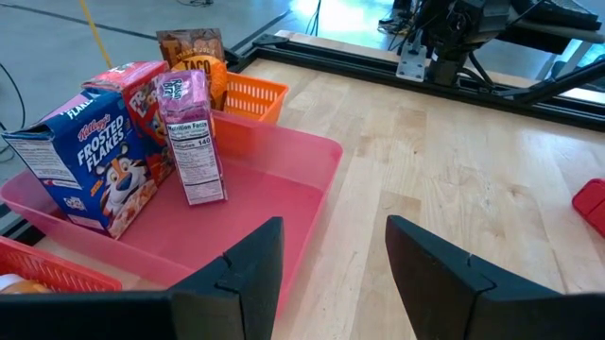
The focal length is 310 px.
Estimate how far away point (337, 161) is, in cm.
32.0
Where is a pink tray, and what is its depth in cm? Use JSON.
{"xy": [180, 234], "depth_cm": 30.3}
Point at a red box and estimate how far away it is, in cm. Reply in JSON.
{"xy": [129, 78], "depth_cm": 27.6}
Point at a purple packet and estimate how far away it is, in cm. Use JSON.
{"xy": [183, 99], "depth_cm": 25.5}
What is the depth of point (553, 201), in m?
0.378
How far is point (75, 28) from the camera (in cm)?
275.5
